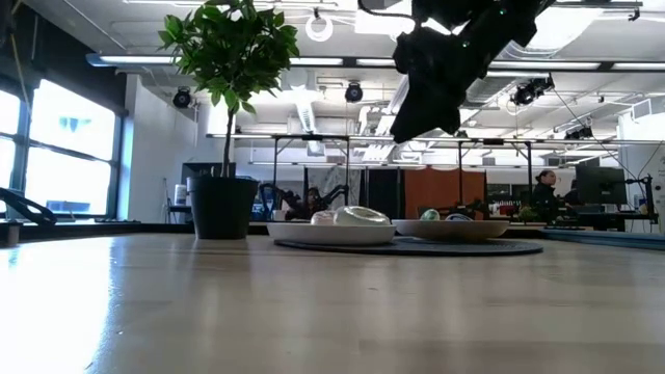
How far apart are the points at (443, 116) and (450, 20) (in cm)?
12.4
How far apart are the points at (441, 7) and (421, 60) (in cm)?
6.9
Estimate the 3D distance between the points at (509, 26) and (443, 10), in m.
0.08
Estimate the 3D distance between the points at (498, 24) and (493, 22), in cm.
0.7
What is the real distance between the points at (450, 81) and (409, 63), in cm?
8.4
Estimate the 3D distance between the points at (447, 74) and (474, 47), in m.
0.08
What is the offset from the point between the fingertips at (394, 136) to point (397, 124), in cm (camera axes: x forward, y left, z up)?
-1.7, -0.1, 1.3
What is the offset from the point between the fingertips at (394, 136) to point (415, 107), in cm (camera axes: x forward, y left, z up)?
-2.6, -2.1, 3.2
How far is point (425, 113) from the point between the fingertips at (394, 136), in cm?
5.0
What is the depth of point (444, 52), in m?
0.35
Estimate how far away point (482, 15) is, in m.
0.41
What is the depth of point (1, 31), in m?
0.21
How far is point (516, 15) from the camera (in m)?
0.41
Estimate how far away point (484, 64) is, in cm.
41.8
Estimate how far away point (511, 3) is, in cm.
43.1
